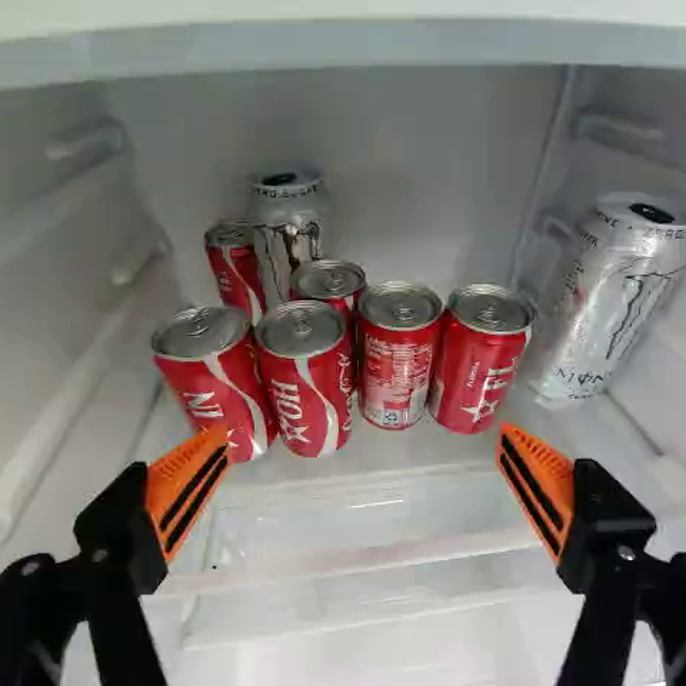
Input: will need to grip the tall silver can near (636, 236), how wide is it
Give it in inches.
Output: 2.3 in
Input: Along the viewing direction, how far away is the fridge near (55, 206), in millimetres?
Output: 199 mm
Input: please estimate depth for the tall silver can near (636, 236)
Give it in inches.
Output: 7.4 in
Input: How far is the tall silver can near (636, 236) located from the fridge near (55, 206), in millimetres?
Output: 336 mm
